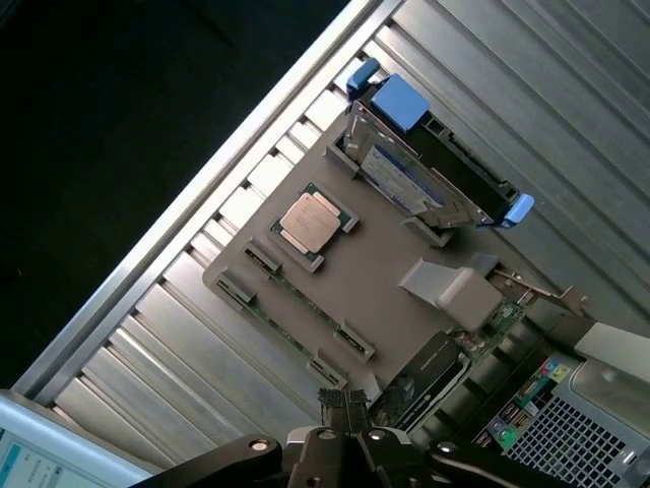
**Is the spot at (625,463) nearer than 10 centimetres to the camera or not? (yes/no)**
No.

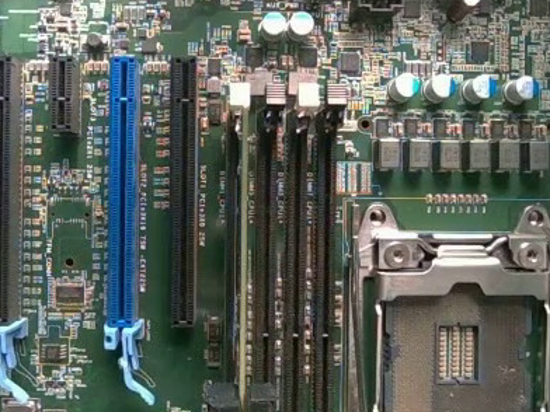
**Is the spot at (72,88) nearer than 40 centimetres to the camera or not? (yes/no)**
Yes.

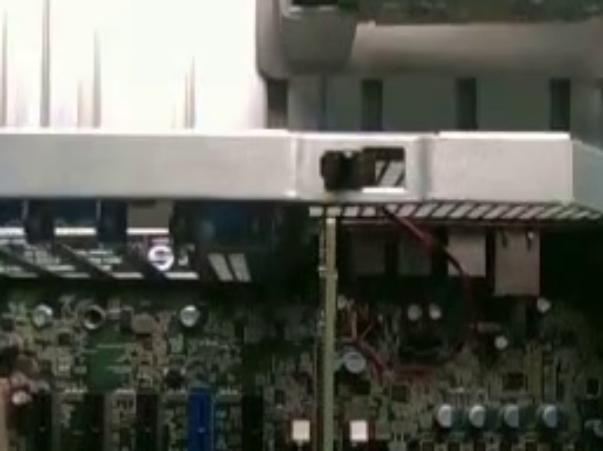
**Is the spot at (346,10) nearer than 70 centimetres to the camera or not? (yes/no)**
Yes.

